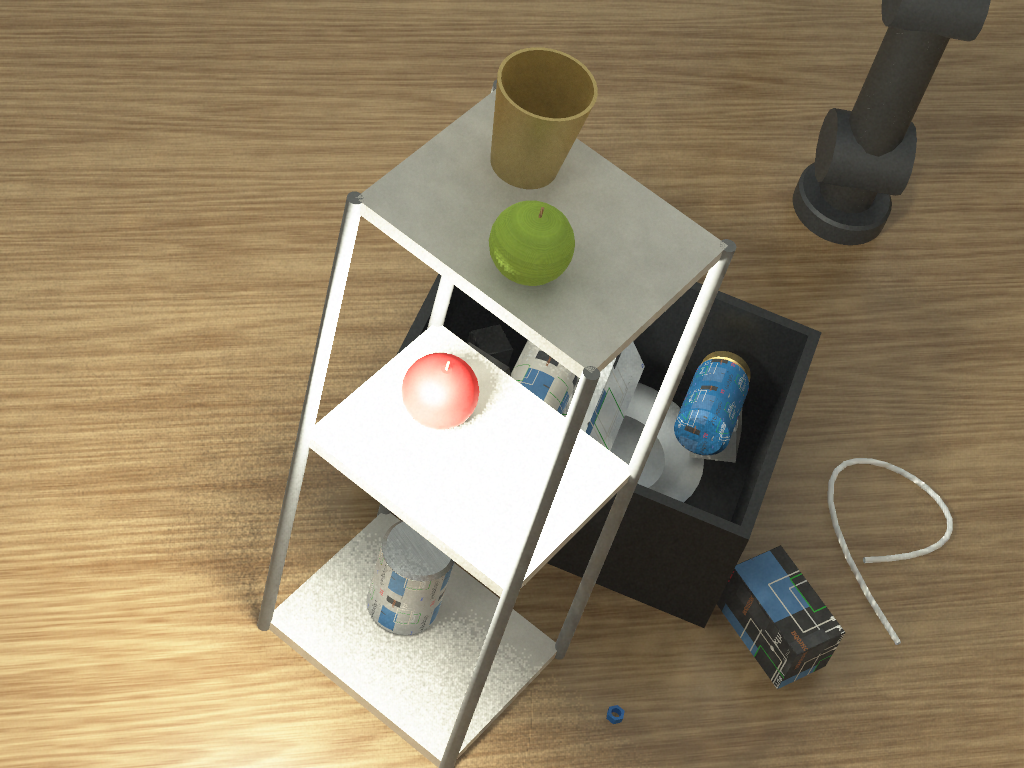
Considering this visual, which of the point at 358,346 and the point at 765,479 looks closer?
the point at 765,479

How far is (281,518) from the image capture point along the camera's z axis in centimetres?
211.9

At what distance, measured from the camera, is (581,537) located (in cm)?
233.8

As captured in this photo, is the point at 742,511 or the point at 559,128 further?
the point at 742,511

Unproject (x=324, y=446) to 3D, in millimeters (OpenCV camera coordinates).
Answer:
(-167, 56, 2017)

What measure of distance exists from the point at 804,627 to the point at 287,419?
59.4cm

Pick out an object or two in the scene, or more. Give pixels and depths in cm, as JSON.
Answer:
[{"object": "box", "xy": [780, 617], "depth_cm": 232.1}]

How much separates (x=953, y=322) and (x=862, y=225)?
0.527ft

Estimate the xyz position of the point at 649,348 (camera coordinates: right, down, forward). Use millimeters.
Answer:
(154, -40, 2530)

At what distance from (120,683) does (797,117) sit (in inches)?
47.02

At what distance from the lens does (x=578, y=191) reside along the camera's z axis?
72.01 inches

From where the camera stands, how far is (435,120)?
9.044 ft

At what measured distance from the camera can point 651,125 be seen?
2.826m

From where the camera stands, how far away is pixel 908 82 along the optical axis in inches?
101.68

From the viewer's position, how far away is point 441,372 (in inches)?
79.19

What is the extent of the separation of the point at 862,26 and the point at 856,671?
101.4 centimetres

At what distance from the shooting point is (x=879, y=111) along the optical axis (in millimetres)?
2624
